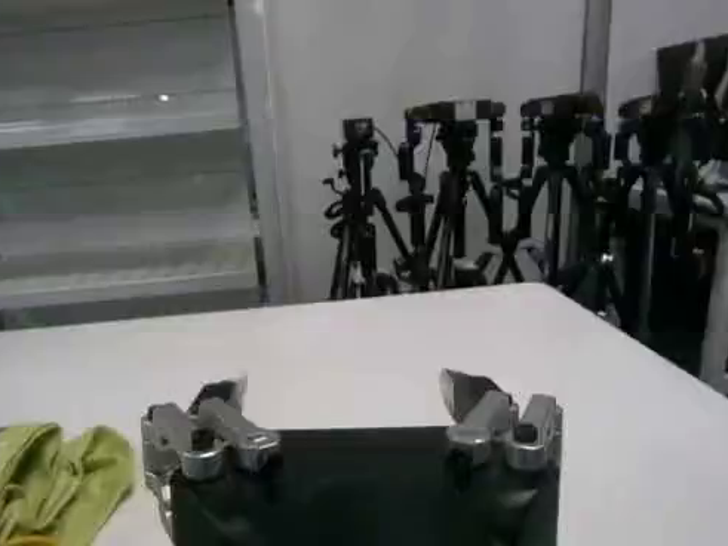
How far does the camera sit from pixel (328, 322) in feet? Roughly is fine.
2 ft
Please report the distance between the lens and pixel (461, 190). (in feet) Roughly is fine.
4 ft
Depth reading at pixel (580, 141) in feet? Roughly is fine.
4 ft
